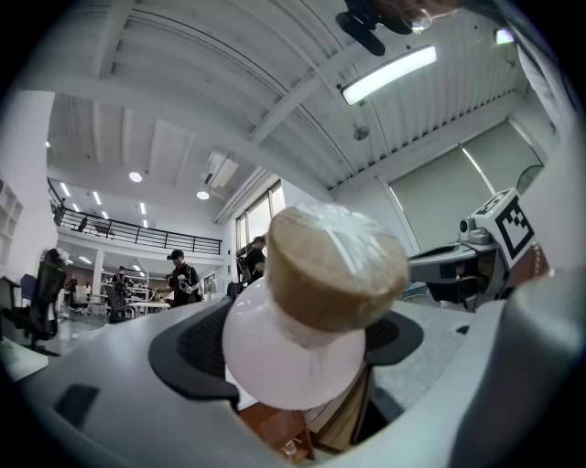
Query: How far does the camera sit from the point at (301, 195)? Answer in m.
Result: 3.63
Query: Tell me how far into the scene the point at (353, 123) sits, measured from the camera. Answer in m.
Result: 1.54
Query: Checking: how far is the point at (337, 132) from the point at (301, 195)? Answer in m.
Result: 2.05
Query: With the point at (337, 132) as zero, what's the depth of the point at (174, 197)? Answer in m.
Result: 3.84
